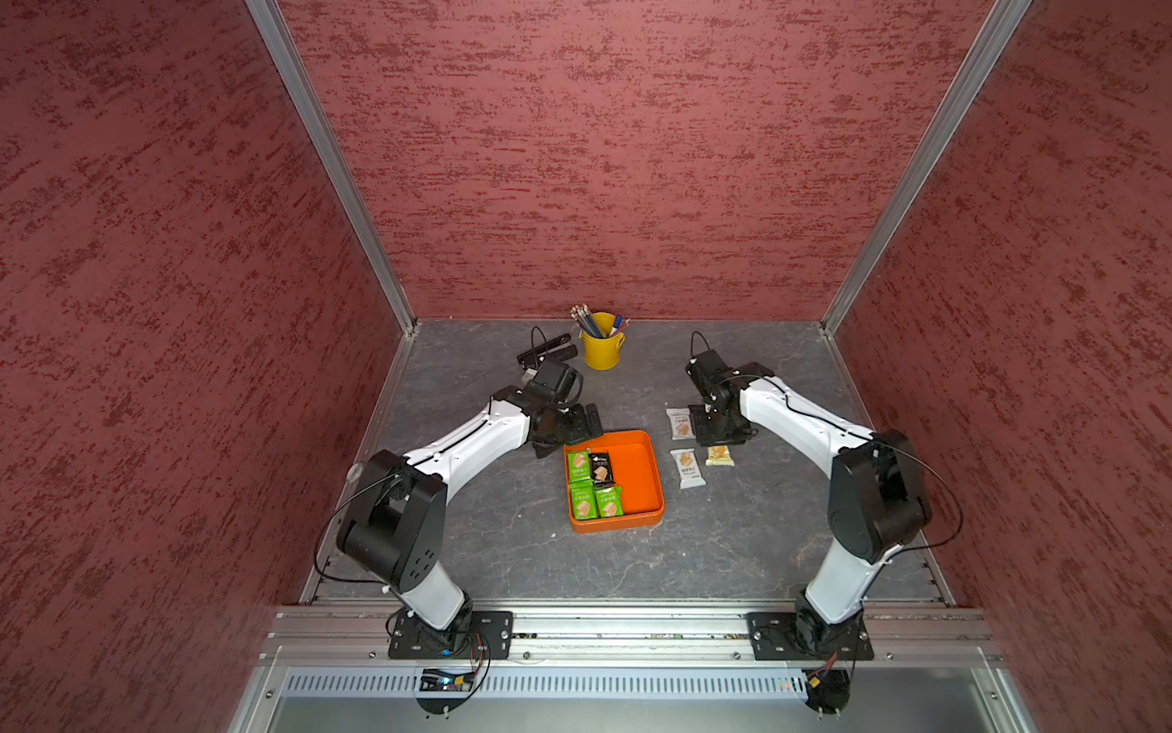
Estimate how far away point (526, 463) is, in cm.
97.2
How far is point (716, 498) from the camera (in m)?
0.92
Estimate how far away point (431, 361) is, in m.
1.15
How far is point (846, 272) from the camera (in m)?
1.14
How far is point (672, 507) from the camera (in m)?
0.91
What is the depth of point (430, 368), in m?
1.13
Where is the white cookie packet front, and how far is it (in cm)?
(685, 465), 94.8 cm
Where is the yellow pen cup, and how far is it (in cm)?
(601, 353), 110.6 cm
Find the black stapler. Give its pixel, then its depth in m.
(560, 348), 1.146 m
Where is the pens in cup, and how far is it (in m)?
(583, 317), 1.018 m
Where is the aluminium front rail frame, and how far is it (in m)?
(932, 670), 0.774 m
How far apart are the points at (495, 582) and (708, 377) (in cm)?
53.7
